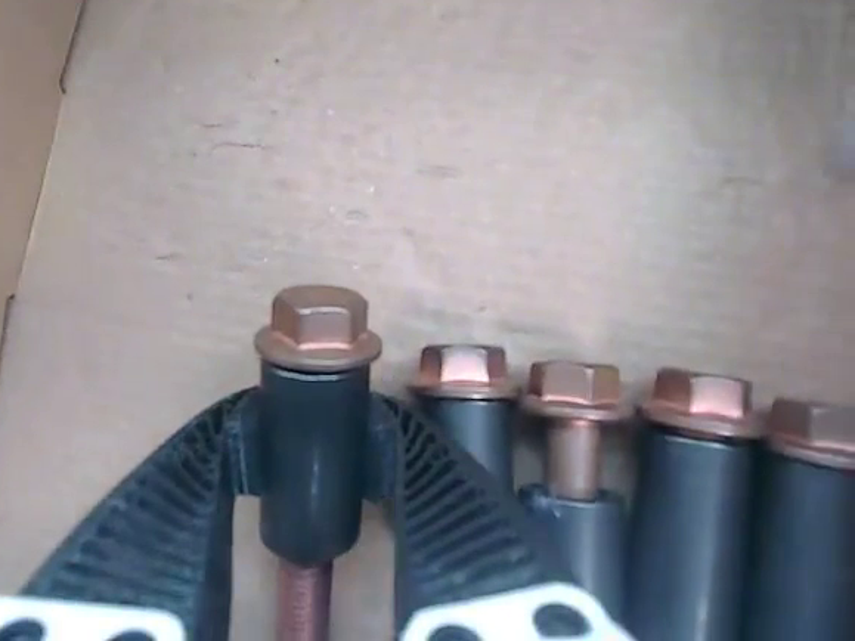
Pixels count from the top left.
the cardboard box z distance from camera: 16.5 cm
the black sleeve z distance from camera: 11.1 cm
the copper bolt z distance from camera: 11.0 cm
